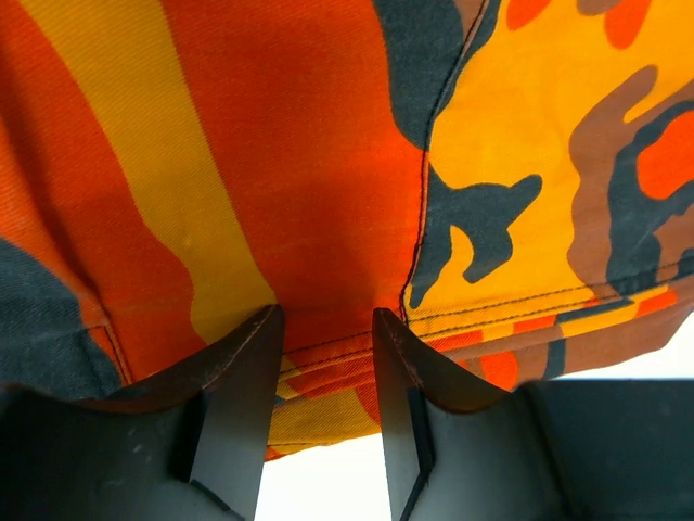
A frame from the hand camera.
Are the camera and the spot at (334,348) separated by more than 8 cm?
Options: No | Yes
Yes
Does the spot at (598,24) appear deeper in the image than the spot at (124,440)?
Options: No | Yes
Yes
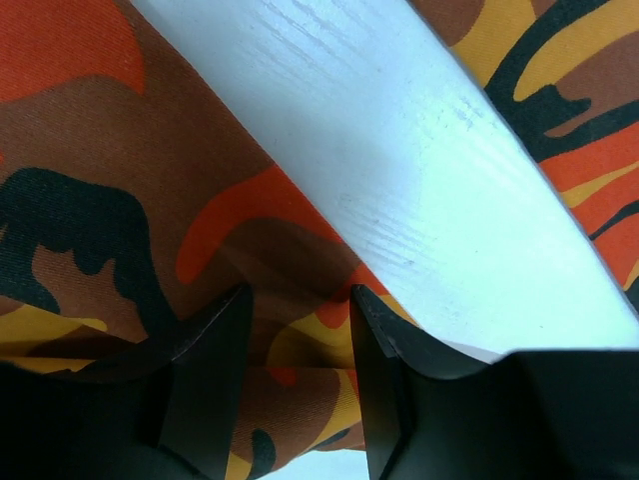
Are the camera and the spot at (552,240) separated by more than 11 cm?
Options: Yes | No
Yes
Does the spot at (78,52) appear deeper in the image than the spot at (527,40)?
Options: No | Yes
No
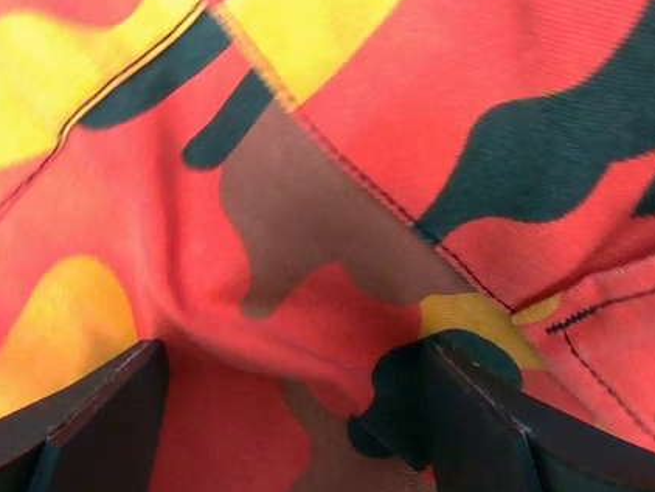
Are the camera and the spot at (100,258) separated by more than 10 cm?
Options: No | Yes
Yes
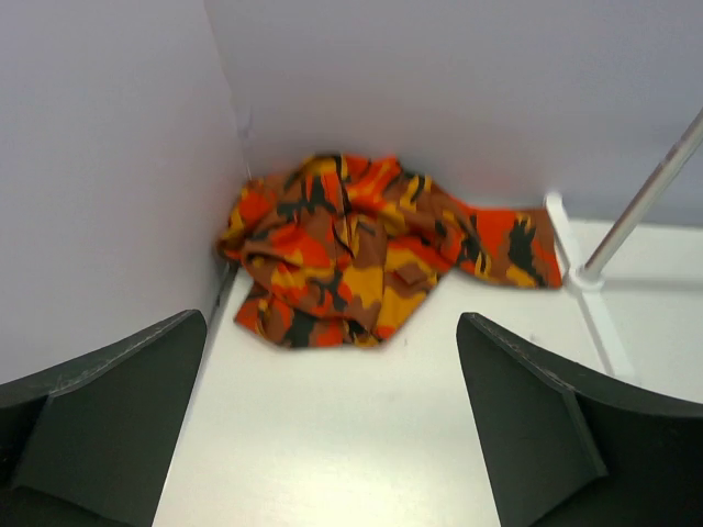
Are the camera and the spot at (76,272) separated by more than 57 cm?
Options: Yes | No
No
